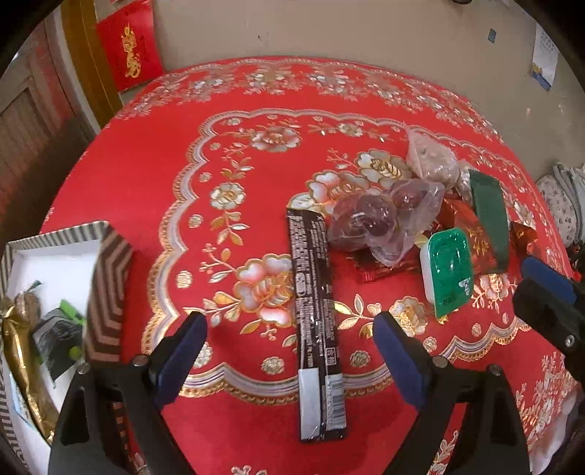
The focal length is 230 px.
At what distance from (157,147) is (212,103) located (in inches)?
4.03

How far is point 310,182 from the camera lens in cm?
17.2

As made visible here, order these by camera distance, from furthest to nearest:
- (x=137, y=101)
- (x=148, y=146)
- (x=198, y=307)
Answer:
(x=137, y=101), (x=148, y=146), (x=198, y=307)

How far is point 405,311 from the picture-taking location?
127 millimetres

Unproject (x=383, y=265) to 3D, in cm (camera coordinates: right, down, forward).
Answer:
(6.0, 0.9, 13.3)

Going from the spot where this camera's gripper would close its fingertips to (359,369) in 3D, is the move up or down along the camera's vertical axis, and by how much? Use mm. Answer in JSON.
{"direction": "down", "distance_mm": 33}

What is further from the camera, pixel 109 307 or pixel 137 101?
pixel 137 101

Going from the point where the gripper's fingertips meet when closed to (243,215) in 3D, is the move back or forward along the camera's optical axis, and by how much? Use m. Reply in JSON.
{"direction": "forward", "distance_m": 0.025}

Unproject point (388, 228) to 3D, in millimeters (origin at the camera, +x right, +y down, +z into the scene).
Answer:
(50, -12, 105)

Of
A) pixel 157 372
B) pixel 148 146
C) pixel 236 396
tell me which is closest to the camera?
pixel 157 372

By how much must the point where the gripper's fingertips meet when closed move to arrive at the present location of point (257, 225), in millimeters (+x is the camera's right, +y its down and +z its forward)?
(-21, -52, 21)

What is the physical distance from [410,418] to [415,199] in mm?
133

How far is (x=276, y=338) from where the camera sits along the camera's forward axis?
4.68 inches

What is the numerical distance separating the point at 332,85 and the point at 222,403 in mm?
401

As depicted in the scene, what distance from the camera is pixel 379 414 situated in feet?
0.32

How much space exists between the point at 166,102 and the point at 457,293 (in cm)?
42.5

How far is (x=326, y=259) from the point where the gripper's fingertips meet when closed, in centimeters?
3.8

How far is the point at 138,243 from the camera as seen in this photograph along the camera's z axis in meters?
0.14

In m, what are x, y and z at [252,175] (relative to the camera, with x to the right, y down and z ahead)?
(-0.030, -0.061, 0.173)

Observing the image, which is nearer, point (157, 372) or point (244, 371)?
point (157, 372)

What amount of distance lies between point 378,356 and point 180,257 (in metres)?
0.14

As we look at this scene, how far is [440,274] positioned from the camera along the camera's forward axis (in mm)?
115

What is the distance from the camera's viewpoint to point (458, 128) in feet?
0.85

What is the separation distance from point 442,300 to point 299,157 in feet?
0.53

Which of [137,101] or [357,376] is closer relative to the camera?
[357,376]

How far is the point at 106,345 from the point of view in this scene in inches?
3.64

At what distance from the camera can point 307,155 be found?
0.19 meters
